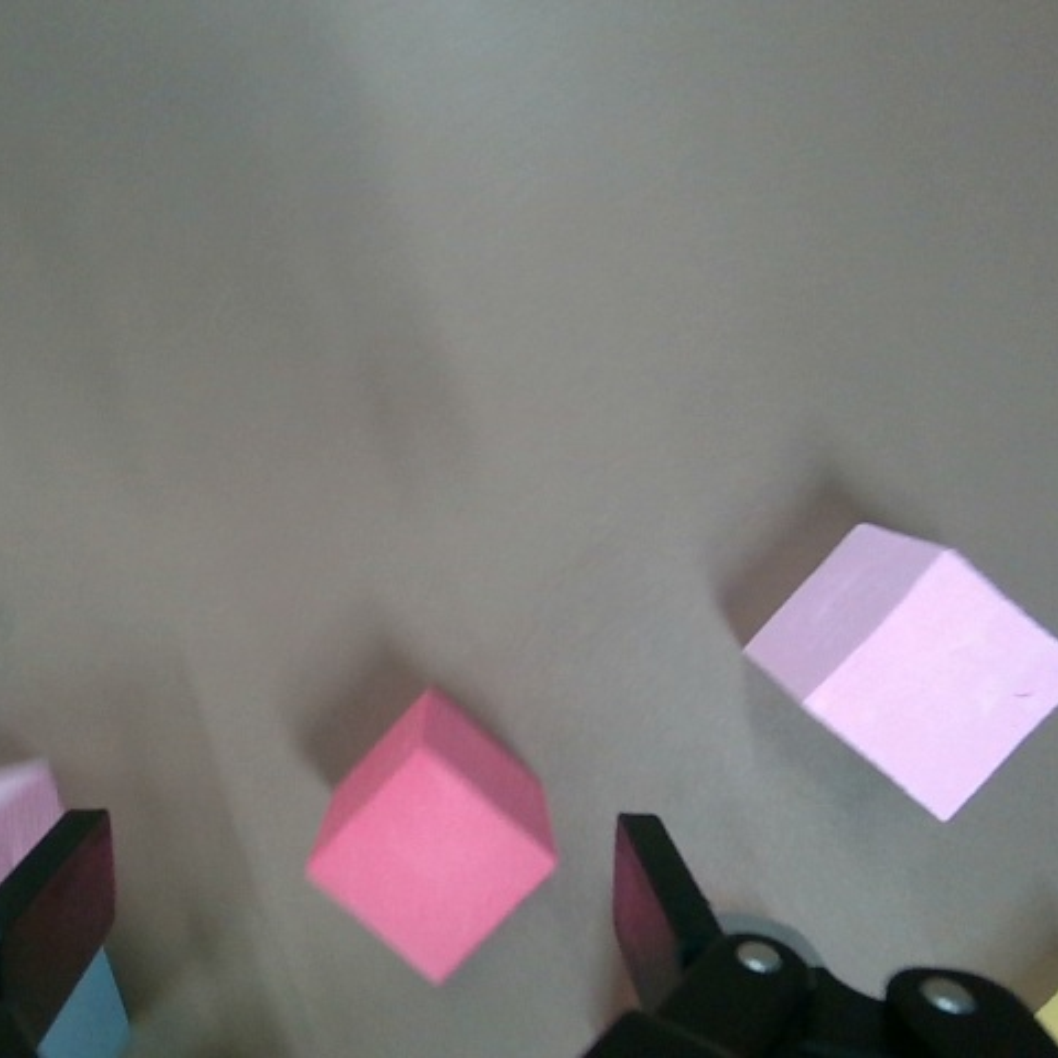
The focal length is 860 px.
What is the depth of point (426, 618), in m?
0.322
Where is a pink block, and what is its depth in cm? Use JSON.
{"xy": [898, 644], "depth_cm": 25.1}
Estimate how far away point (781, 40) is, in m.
0.287
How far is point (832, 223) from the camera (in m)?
0.294
